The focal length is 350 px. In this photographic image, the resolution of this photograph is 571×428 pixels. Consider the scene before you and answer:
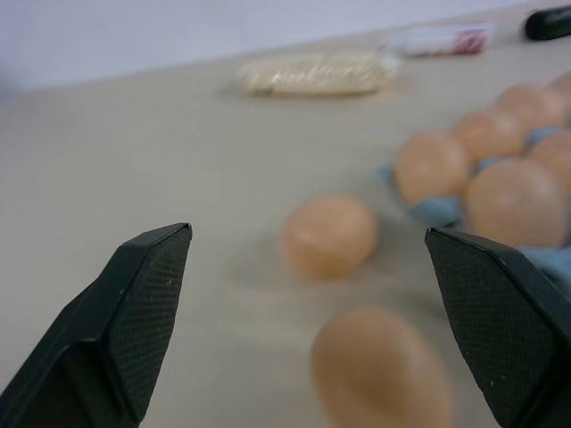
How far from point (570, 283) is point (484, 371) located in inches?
3.36

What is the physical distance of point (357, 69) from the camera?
40.2 cm

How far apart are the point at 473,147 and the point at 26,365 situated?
8.44 inches

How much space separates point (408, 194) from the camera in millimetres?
194

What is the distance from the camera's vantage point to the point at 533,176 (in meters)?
0.153

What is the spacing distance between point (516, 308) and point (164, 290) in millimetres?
72

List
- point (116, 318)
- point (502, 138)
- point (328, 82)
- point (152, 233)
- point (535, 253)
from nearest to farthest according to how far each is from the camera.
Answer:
point (116, 318), point (152, 233), point (535, 253), point (502, 138), point (328, 82)

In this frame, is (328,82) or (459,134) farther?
(328,82)

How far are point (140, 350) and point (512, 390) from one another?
0.232 ft

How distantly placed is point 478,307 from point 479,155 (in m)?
0.146

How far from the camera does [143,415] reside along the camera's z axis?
69 millimetres

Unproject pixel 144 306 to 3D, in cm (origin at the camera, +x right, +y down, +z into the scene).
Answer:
(-2.8, 1.8, 6.9)

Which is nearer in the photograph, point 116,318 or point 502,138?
point 116,318

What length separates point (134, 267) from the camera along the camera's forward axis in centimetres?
6.8

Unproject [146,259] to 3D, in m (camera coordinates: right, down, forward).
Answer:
(-0.028, 0.009, 0.072)

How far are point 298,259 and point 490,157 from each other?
0.122m

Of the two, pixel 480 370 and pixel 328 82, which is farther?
pixel 328 82

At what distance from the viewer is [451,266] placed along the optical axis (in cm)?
8.9

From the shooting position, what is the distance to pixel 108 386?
0.197 feet

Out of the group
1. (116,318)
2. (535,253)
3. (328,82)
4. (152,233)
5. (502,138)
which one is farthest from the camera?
(328,82)

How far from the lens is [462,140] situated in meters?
0.202

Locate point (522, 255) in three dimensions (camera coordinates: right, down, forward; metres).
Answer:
(0.050, 0.008, 0.073)

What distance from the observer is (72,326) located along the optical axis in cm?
5.8
